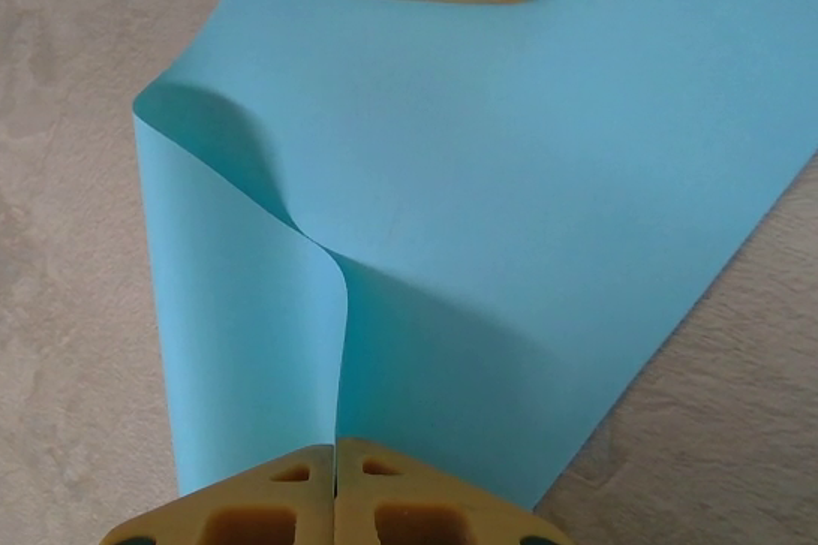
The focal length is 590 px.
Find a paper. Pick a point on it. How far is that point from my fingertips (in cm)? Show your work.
Where the fingertips would meet: pixel (339, 469), depth ≈ 9.4 cm
Paper: pixel (534, 171), depth ≈ 8.5 cm
Forward = object depth − fingertip depth = 8.5 − 9.4 = -0.9 cm
Right of the fingertips ≈ 2.8 cm
Down from the fingertips ≈ -4.6 cm
Straight-line distance = √(forward² + right² + down²) = √((-0.9)² + 2.8² + (-4.6)²) = 5.5 cm
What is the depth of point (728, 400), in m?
0.073
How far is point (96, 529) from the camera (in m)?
0.123
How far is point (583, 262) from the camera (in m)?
0.081
